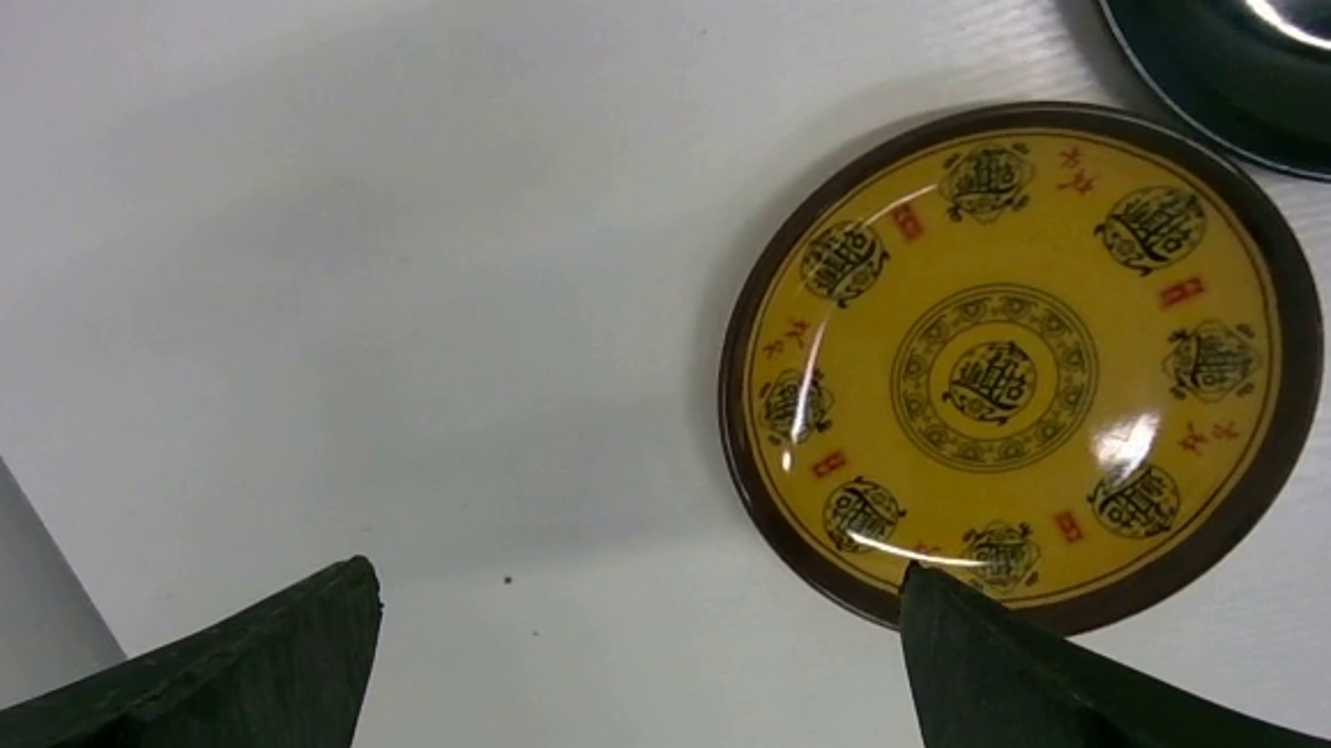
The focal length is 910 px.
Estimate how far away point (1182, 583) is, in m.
0.253
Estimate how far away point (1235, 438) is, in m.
0.241
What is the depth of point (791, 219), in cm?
23.1
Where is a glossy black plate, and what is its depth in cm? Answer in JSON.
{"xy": [1260, 21], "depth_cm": 20.2}
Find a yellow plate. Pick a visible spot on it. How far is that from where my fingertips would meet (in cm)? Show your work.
Where the fingertips would meet: at (637, 583), depth ≈ 14.9 cm
Yellow plate: at (1021, 364), depth ≈ 24.6 cm
Forward = object depth - fingertip depth = 24.6 - 14.9 = 9.7 cm
Right of the fingertips ≈ 10.0 cm
Down from the fingertips ≈ -4.8 cm
Total distance = √(forward² + right² + down²) = √(9.7² + 10.0² + (-4.8)²) = 14.7 cm
